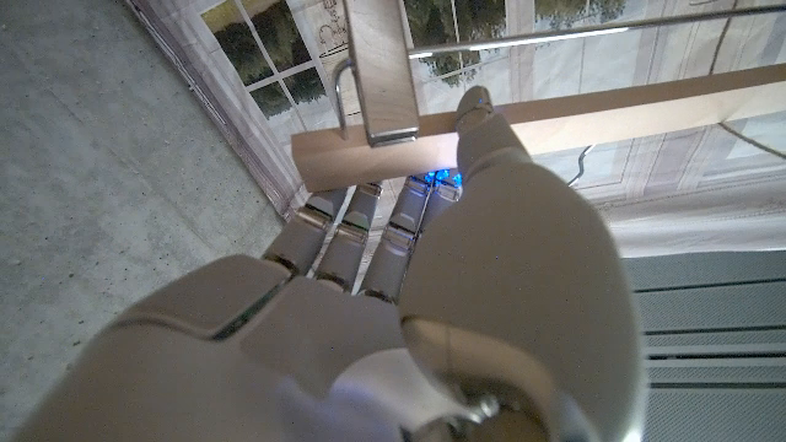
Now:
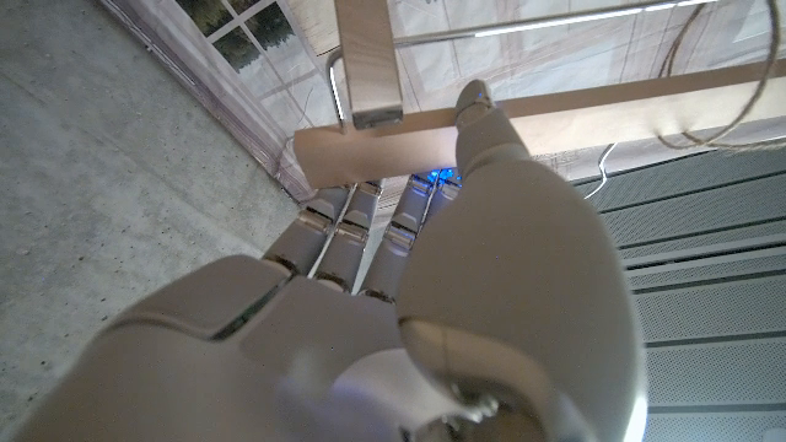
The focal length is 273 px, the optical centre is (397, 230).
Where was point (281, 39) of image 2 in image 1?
[314, 98]
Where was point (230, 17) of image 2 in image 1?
[271, 73]
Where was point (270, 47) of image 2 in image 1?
[302, 102]
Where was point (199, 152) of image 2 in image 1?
[215, 184]
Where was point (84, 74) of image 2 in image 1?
[126, 102]
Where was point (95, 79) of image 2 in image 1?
[135, 107]
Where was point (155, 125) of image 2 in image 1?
[179, 154]
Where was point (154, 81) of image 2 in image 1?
[188, 115]
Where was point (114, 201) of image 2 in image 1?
[121, 221]
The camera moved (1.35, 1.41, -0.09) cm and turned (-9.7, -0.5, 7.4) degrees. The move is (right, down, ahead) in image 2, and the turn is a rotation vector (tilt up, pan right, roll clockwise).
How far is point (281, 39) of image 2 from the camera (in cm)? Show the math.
Match in image 1: (314, 98)
Lens distortion: small, but non-square pixels can throw off triangulation
Estimated depth ≈ 51.8 cm
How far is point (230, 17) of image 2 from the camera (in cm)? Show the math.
Match in image 1: (271, 73)
Lens distortion: small, but non-square pixels can throw off triangulation
Estimated depth ≈ 49.4 cm
